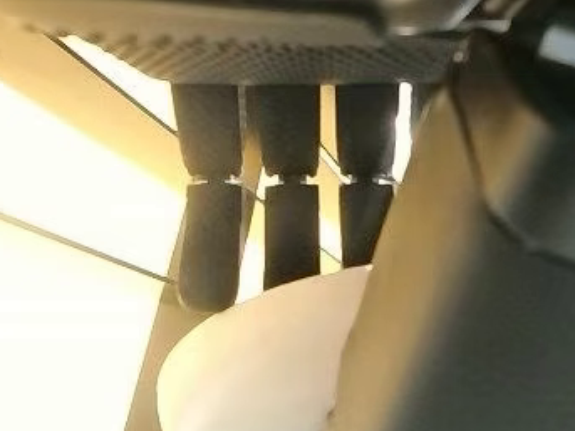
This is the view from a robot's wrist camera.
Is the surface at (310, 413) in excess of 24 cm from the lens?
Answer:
no
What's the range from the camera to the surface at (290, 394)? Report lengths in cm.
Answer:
10.0 cm
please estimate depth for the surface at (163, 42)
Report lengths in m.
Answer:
0.072 m
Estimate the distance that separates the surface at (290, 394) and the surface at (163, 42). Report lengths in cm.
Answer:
6.7 cm
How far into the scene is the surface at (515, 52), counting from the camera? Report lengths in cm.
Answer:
5.4 cm
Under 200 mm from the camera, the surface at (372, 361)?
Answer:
yes
